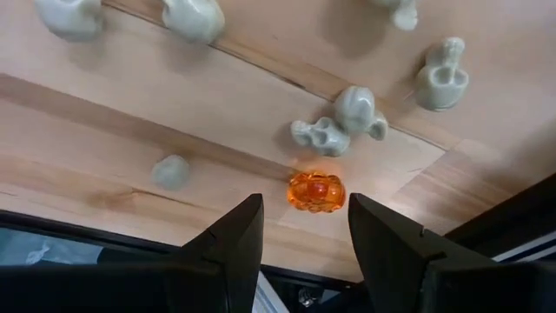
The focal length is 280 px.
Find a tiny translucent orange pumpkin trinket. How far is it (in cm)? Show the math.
Pixel: (316, 191)
Edges: (287, 191), (345, 191)
Span in pixels = 345 − 287 = 58 px
Real span ≈ 2.3 cm
Depth = focal length × real span / span in pixels = 280 × 2.3 / 58 = 11.1 cm
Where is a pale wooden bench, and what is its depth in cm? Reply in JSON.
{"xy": [130, 122], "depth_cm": 9.7}
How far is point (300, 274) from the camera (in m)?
0.195
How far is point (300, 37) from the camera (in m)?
0.075
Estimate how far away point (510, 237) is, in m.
0.124
